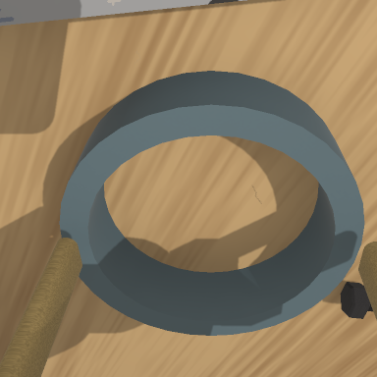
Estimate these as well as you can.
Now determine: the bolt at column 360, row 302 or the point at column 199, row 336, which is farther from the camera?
The farther one is the point at column 199, row 336.
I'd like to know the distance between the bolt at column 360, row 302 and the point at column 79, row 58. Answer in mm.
Straight line: 135mm.
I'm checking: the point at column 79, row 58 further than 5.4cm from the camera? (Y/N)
Y
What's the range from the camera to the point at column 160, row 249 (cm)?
Around 16.8cm.
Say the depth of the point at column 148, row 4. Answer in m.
That's 0.105m.
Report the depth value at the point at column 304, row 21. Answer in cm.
Approximately 11.7cm.
